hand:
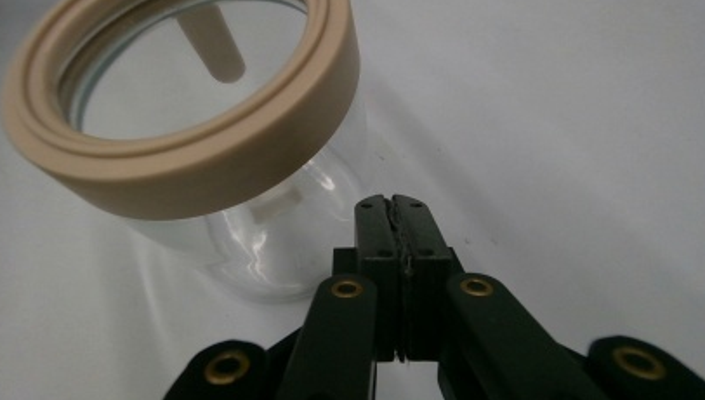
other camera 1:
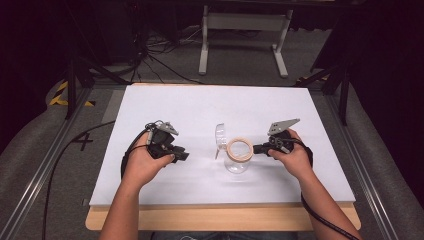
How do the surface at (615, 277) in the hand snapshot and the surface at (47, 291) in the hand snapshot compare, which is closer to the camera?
The surface at (615, 277) in the hand snapshot is nearer.
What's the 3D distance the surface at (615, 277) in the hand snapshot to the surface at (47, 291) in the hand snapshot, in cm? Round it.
About 23 centimeters apart.
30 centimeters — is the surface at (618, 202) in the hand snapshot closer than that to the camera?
Yes
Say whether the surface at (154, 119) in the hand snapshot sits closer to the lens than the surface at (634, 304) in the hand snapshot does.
No
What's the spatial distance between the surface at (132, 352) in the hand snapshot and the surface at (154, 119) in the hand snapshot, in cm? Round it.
~12 centimeters
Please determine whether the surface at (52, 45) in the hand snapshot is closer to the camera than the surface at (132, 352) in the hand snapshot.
Yes
